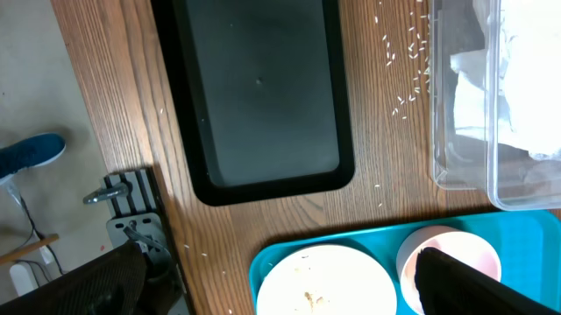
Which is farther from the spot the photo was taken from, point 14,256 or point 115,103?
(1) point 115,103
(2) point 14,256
2
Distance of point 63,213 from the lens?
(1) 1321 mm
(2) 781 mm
1
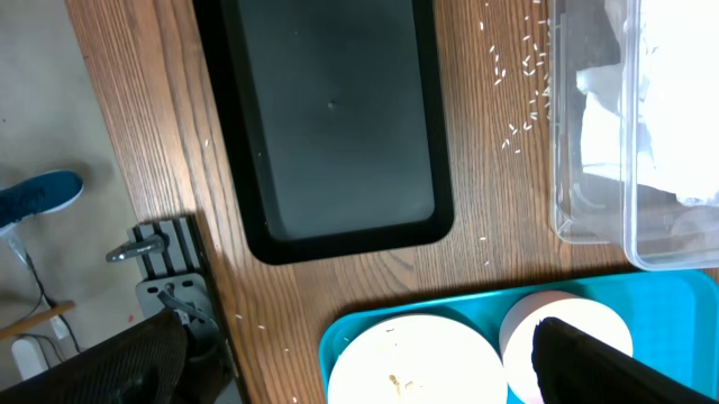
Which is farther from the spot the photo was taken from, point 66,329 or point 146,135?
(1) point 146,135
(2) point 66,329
2
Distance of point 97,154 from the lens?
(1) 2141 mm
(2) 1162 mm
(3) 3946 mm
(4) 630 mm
2
